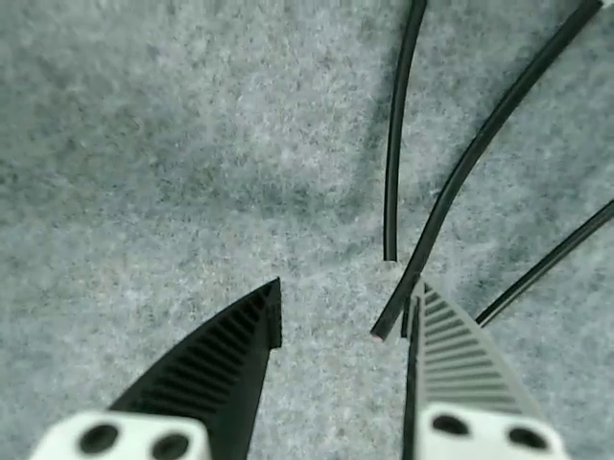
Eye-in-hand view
the surface at (80, 334) distance to camera - 6.7 inches
the surface at (128, 433) distance to camera - 2.8 inches
the surface at (319, 193) distance to camera - 6.0 inches
